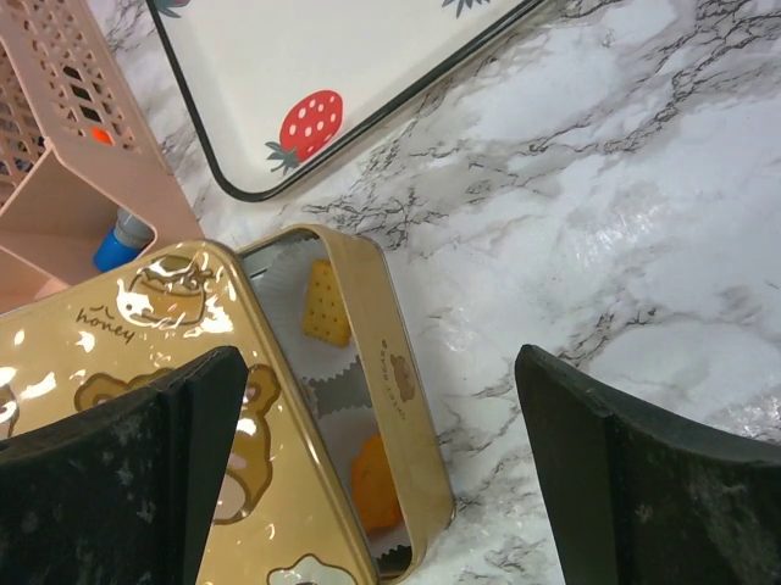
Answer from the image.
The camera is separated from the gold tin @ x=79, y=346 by 19.3 centimetres.
